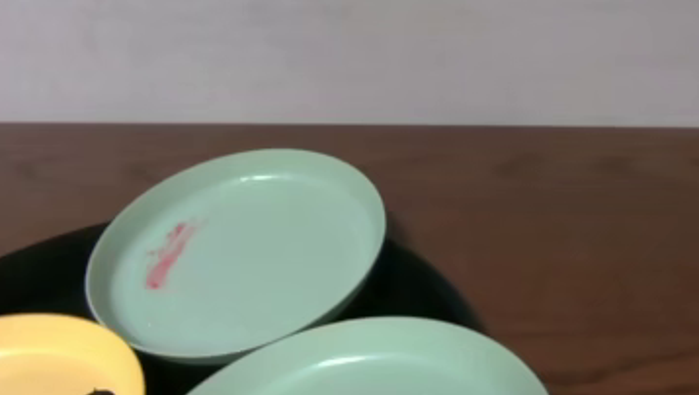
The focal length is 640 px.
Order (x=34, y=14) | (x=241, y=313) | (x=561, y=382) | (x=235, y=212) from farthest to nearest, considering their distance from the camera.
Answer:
(x=34, y=14), (x=235, y=212), (x=241, y=313), (x=561, y=382)

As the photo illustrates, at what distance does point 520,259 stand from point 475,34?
0.799ft

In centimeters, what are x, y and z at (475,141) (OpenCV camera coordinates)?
(11.7, -5.1, 57.5)

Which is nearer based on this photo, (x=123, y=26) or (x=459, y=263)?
(x=459, y=263)

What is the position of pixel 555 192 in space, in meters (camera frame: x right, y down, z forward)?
(0.162, -0.004, 0.483)

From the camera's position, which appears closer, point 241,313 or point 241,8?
point 241,313

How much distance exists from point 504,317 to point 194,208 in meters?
0.228

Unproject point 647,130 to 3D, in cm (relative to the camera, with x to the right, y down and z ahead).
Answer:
(27.9, -6.3, 56.5)

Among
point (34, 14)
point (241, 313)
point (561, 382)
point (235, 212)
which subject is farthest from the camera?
point (34, 14)

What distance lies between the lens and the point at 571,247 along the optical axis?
1.370 feet

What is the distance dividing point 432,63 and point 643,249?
0.270 m

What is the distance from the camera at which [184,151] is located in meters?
0.615

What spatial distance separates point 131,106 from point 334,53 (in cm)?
22.8

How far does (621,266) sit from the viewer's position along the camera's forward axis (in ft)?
1.286

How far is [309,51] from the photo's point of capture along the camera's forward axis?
611 mm

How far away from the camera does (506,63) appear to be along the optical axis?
57.3 centimetres

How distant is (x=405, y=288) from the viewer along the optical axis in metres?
0.388

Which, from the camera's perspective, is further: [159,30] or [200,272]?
[159,30]

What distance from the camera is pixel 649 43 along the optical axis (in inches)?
21.05

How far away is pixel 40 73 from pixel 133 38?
119mm

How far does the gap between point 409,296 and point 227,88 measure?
352 mm

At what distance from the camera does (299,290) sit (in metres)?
0.381

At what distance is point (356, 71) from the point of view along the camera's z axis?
0.610m
